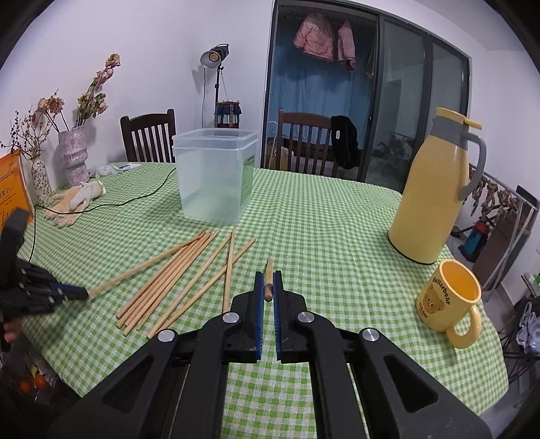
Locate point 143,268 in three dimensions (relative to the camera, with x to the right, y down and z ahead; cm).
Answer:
(-20.2, 7.3, 29.0)

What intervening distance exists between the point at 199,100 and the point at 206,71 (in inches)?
11.45

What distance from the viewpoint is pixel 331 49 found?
1.89 meters

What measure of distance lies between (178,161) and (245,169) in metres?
0.13

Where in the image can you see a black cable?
(145, 196)

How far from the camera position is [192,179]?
37.8cm

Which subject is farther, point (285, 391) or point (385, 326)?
point (385, 326)

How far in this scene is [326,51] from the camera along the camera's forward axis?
6.238 ft

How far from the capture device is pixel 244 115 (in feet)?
5.90

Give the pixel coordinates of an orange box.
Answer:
[12,182]

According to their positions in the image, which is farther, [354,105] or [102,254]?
[354,105]

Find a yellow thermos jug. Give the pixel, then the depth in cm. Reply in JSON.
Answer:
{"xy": [435, 192], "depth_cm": 28.5}

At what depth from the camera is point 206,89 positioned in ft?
5.12

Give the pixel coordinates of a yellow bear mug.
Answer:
[449, 297]

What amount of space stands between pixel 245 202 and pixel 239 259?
159mm

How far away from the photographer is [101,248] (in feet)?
1.02

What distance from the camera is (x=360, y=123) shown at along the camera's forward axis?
2679 millimetres

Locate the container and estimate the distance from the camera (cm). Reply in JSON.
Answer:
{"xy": [214, 176], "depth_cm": 36.4}

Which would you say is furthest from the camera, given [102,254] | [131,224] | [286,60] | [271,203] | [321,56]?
[286,60]

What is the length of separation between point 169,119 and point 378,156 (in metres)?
2.05

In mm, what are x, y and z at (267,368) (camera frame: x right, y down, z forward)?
(0, 156, 185)

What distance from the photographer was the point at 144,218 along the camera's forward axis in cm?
40.9
